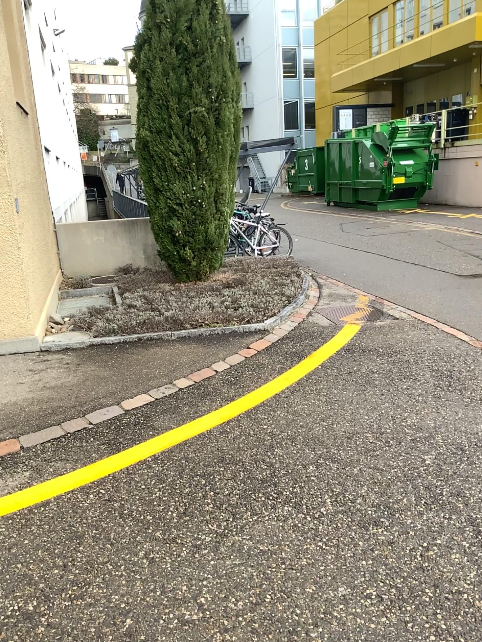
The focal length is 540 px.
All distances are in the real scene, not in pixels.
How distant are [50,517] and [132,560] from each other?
0.51 meters

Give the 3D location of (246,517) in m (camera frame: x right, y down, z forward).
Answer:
(0.02, 0.90, 2.48)

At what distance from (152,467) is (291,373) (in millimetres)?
1557

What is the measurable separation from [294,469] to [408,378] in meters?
1.57

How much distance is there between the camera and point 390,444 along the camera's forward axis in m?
3.09

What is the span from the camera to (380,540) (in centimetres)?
229

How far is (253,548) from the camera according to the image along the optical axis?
227 cm

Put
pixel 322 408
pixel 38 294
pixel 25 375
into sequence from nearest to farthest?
pixel 322 408, pixel 25 375, pixel 38 294

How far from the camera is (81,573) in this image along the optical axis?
7.04 feet

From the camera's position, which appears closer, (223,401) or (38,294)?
(223,401)

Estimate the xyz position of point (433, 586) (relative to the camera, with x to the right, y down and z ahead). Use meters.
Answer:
(0.73, 1.00, 2.05)

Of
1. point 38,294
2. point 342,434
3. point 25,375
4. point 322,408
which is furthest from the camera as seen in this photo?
point 38,294

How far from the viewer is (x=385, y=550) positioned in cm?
223

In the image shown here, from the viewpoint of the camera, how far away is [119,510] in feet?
8.39

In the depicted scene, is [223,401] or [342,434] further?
[223,401]

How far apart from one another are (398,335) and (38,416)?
3150 millimetres

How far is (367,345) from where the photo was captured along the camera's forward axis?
186 inches

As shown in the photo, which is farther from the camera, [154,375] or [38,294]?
[38,294]

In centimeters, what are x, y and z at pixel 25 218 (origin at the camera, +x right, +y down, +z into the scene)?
(-184, -87, 459)

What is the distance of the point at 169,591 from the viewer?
6.75 ft

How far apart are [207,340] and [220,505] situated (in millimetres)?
2445

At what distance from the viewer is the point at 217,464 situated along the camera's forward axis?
295 centimetres

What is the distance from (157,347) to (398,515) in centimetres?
281
